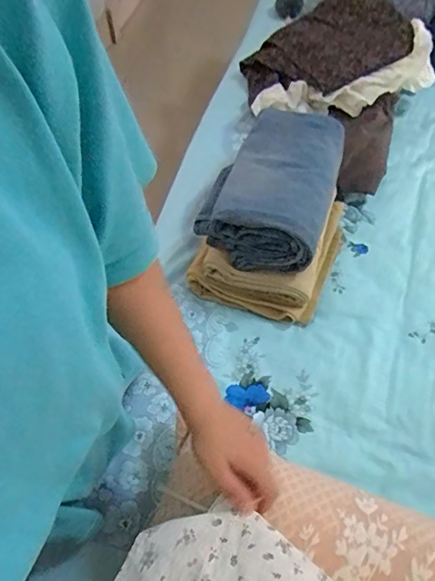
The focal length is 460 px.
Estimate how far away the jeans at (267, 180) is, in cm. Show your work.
Endpoints: (298, 112), (244, 272)
Physical size ≈ 28.4 cm
Size in pixels = √((298 - 244)² + (272 - 112)²) = 169 px
Depth = focal length · physical size / size in pixels = 460 · 28.4 / 169 = 77.3 cm
